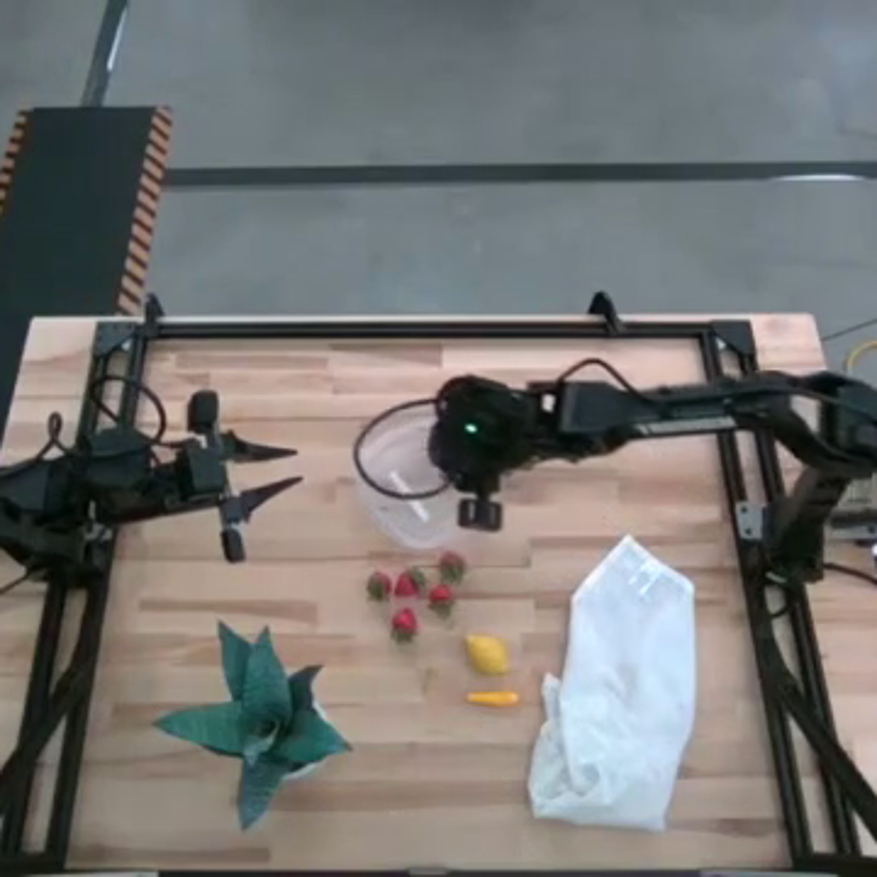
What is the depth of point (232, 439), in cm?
83.0
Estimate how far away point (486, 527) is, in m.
0.914
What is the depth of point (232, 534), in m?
0.809
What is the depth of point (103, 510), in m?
0.809
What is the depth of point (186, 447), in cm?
77.4
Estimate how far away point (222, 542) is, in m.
0.811
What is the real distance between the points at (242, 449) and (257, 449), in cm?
1.8
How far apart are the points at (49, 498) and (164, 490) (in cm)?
11.2
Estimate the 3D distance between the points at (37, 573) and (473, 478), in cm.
53.0
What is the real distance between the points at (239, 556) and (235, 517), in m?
0.043
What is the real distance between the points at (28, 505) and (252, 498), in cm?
22.1
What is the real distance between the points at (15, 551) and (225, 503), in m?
0.275
